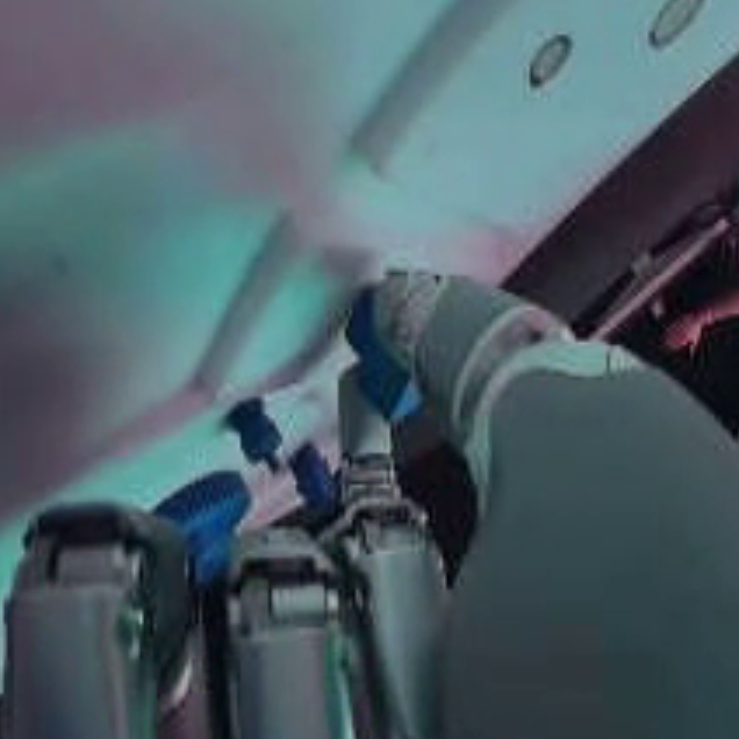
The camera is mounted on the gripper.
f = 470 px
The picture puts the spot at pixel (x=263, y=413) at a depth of 0.165 metres.
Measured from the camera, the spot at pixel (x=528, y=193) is 0.159 metres away.
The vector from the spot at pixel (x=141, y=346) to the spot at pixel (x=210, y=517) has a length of 0.094 metres.
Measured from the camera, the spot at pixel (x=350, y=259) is 0.130 metres away.
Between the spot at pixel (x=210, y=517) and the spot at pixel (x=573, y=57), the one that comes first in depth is the spot at pixel (x=573, y=57).
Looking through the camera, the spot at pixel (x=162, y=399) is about 0.123 metres away.
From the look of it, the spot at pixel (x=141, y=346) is 0.103 metres from the camera.
